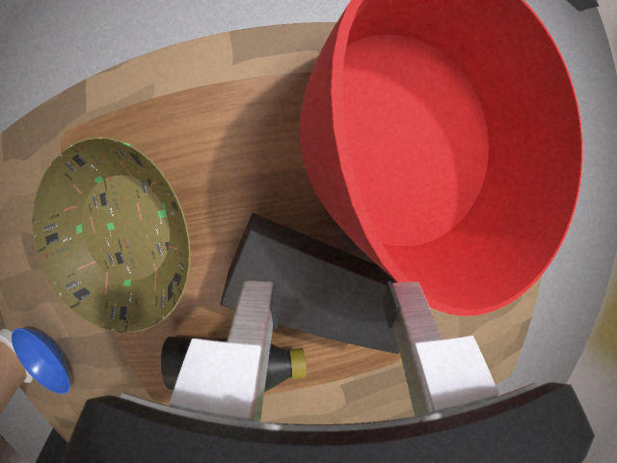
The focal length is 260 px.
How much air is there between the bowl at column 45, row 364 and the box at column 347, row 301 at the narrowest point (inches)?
roughly 9.7 inches
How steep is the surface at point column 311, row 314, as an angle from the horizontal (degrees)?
roughly 0 deg
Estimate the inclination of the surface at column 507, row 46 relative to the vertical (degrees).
roughly 2 deg
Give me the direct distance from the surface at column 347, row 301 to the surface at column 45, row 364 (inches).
roughly 16.3 inches
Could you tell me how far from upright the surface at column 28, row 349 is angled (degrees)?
roughly 41 deg
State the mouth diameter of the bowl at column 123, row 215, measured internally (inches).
roughly 6.0 inches
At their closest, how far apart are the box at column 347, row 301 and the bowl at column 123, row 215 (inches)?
roughly 1.1 inches
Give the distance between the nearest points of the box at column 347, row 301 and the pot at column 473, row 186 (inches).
roughly 0.5 inches
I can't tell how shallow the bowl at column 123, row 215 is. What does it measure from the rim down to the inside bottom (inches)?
roughly 1.7 inches
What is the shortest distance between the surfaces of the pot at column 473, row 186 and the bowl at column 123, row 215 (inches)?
roughly 3.5 inches
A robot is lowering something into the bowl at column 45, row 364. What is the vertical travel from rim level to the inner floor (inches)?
roughly 1.1 inches
